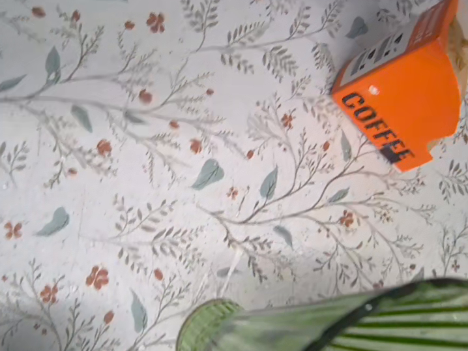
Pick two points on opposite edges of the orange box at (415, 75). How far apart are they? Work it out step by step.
Physical size ≈ 9.4 cm
Edge pixels: (390, 36), (453, 133)
Size in the image = √((453 - 390)² + (133 - 36)²) = 116 px
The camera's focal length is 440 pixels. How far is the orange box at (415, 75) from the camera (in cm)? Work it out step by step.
Distance = focal length · physical size / size in the image = 440 · 9.4 / 116 = 35.7 cm
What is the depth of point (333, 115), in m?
0.43
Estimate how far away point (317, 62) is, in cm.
42.6
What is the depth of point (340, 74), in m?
0.43
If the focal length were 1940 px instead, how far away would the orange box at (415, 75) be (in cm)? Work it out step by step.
Distance = focal length · physical size / size in the image = 1940 · 9.4 / 116 = 157.2 cm
